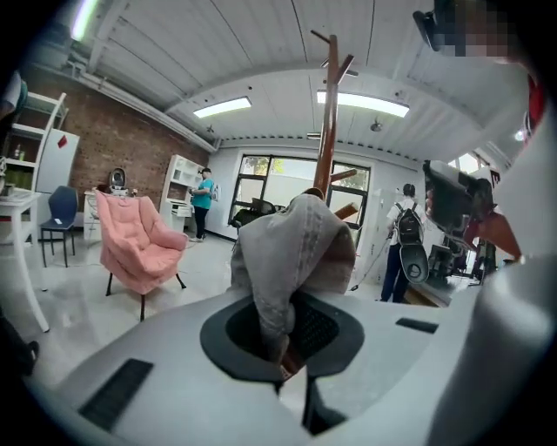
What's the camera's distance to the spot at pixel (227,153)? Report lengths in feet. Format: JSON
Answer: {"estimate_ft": 11.8}
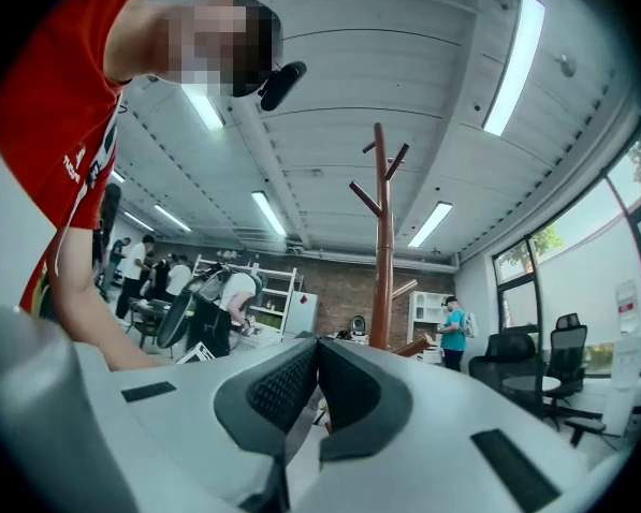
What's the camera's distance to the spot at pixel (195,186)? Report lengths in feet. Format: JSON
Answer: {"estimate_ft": 8.7}
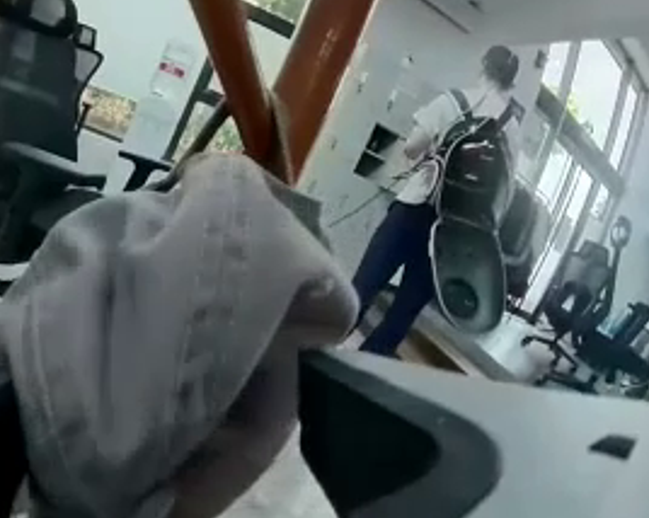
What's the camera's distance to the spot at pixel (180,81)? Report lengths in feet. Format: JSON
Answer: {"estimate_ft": 7.3}
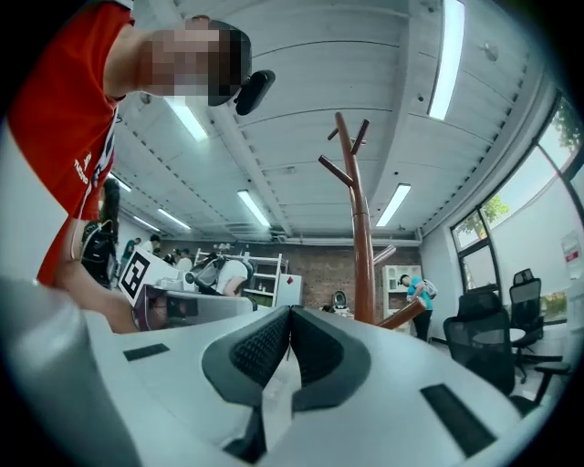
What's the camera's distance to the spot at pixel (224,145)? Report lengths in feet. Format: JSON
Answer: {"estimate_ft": 5.9}
